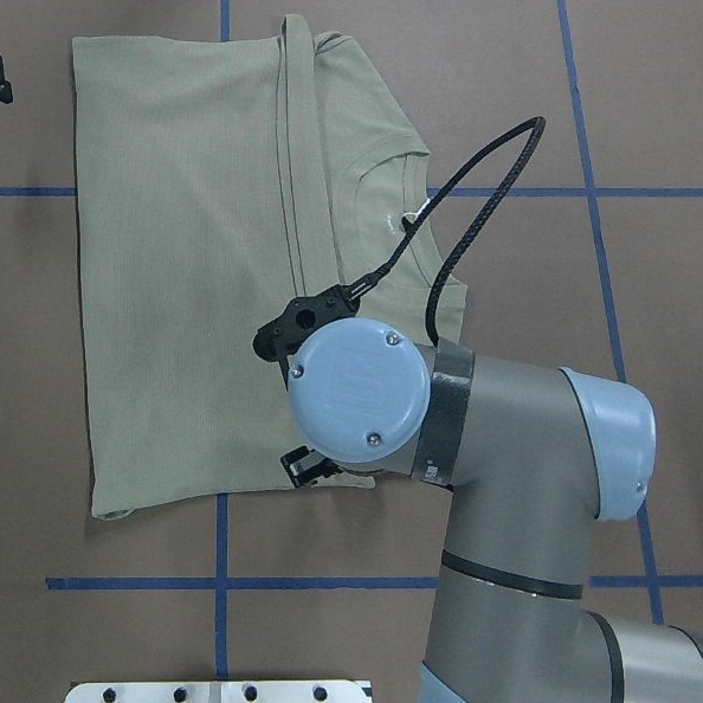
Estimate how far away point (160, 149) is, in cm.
90.2
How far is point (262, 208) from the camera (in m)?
0.89
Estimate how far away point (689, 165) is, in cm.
91.6
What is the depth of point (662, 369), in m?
0.83
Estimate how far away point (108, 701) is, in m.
0.71
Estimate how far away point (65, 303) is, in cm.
85.5
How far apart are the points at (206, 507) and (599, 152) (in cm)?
58.0
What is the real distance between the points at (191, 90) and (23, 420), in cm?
40.1
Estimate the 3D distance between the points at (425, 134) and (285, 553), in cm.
47.8
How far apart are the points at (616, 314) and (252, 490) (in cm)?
41.6
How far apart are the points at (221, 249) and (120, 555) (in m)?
0.32
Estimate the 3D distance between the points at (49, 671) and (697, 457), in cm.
63.9
